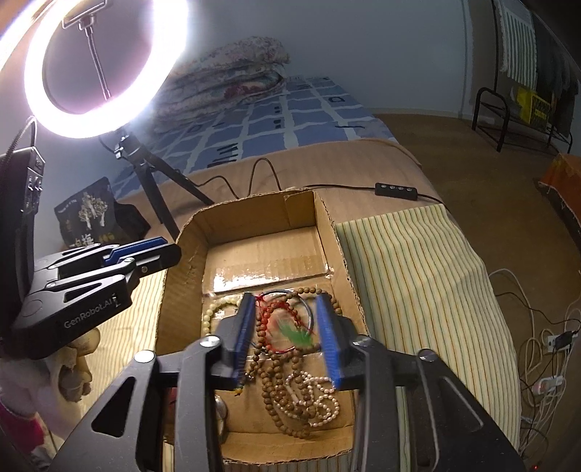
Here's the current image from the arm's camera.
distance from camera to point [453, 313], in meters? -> Approximately 0.181 m
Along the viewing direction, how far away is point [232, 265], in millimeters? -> Approximately 274 mm
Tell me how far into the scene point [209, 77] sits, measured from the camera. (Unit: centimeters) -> Approximately 75.0 cm
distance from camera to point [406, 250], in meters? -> Approximately 0.242 m
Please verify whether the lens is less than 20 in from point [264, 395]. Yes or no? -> Yes
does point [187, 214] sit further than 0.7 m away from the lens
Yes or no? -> No
